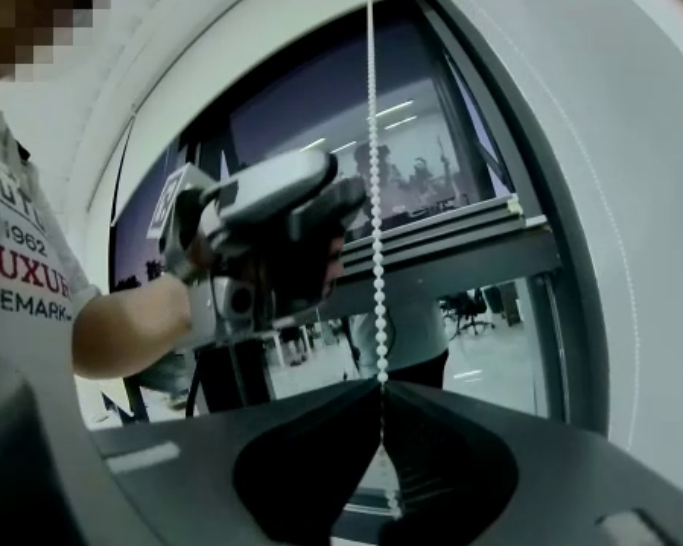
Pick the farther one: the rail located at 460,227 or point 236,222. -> The rail located at 460,227.
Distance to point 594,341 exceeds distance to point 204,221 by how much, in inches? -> Point 594,341 sits 1.2in further back.
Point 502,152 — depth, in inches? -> Roughly 11.1in from the viewpoint.
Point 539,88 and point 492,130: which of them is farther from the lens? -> The farther one is point 492,130.
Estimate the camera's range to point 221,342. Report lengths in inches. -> Point 221,342 sits about 6.6in away.
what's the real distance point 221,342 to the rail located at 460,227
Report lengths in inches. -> That's roughly 13.2in.
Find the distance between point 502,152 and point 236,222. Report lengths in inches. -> About 15.0in.
